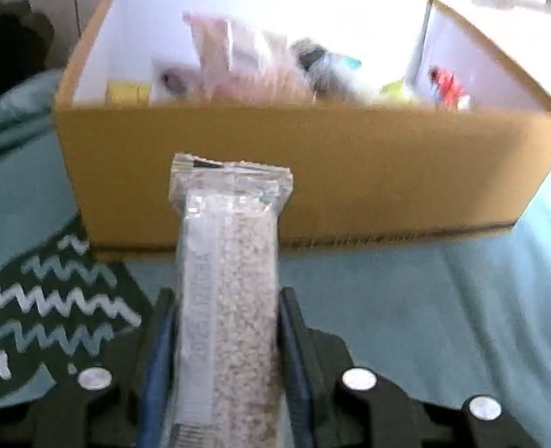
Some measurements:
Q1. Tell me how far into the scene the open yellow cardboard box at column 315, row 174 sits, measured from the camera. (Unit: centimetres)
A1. 23.1cm

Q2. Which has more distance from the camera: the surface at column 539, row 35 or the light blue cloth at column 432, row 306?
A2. the surface at column 539, row 35

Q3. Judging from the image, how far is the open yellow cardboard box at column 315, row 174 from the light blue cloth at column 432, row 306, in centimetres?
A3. 12.5cm

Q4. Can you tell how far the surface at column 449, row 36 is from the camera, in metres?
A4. 0.364m

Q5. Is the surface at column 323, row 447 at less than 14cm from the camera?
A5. yes

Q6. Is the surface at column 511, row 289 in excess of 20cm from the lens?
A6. yes

